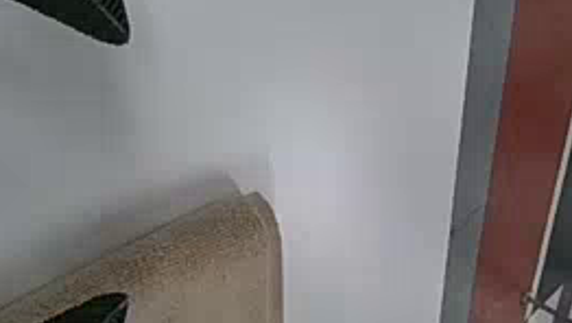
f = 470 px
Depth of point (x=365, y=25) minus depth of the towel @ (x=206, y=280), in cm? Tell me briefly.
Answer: Approximately 3.9 cm.
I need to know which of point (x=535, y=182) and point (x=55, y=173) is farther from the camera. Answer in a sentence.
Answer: I'd go with point (x=535, y=182).
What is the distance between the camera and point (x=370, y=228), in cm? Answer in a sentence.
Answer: Point (x=370, y=228) sits about 37.1 cm away.
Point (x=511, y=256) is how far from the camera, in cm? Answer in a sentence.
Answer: It's roughly 269.5 cm from the lens.
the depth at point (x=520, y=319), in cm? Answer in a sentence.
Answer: The depth is 314.3 cm.
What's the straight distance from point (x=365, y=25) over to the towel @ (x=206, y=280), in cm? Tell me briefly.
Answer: ~18.1 cm
